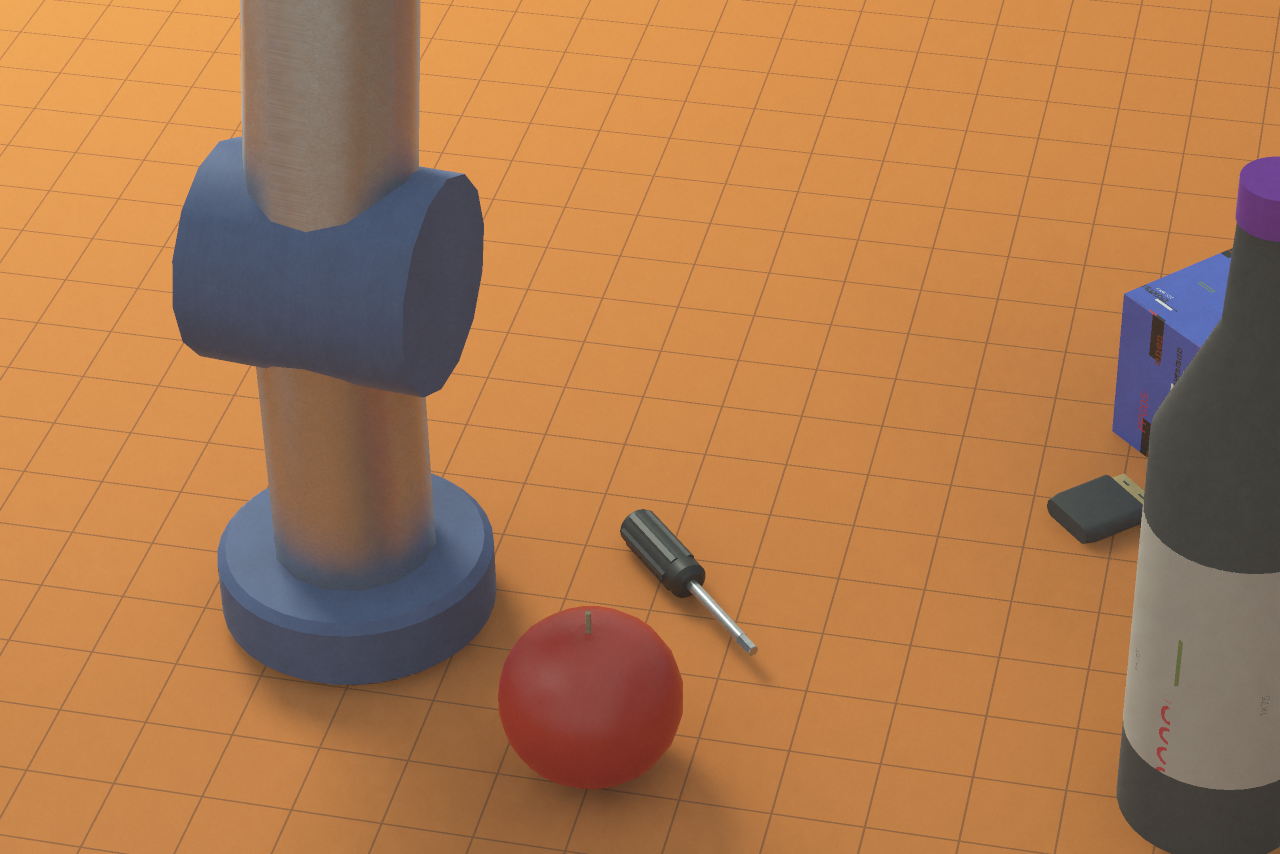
(1) Distance from camera to point 501,597: does it exceed 0.7 meters? (yes/no)
Solution: Yes
(2) Looking at this photo, what's the depth of the screwdriver at pixel 675,567? Give it in metres. Leave out the unit.
Solution: 1.45
(3) the camera and point 292,549 less than 3 meters apart? (yes/no)
Solution: Yes
(4) Is point 211,140 further back in the scene than point 457,234? (yes/no)
Solution: Yes
(5) I want to know how far the plug at pixel 1098,508 is from the camera. Give it in metres. Leave out the unit.
Solution: 1.49
(6) Where along the depth axis is point 472,605, counting from the camera? Give it in metres. Leave out the unit.
Solution: 1.43
(7) Camera distance of point 939,185? Give it in metres. Leave out the unit.
Solution: 1.73
(8) From this vantage point, how far off is point 1145,778? Give it in metres. Leave out the unit.
Solution: 1.32
